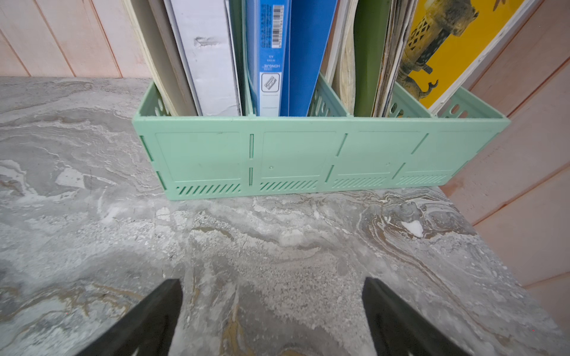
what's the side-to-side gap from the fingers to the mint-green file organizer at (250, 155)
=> 2.2 cm left, more or less.
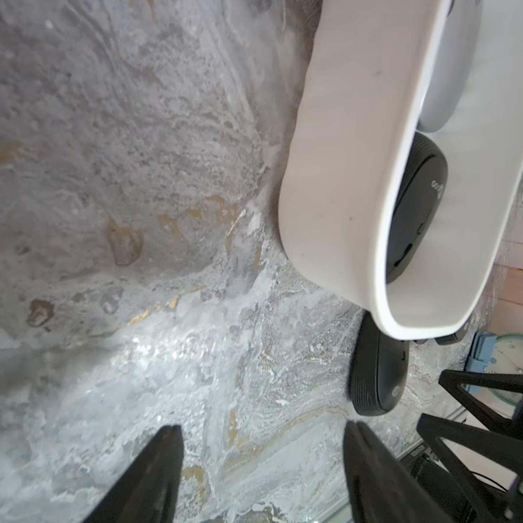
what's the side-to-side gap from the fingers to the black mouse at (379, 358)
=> 8.7 cm right, more or less.
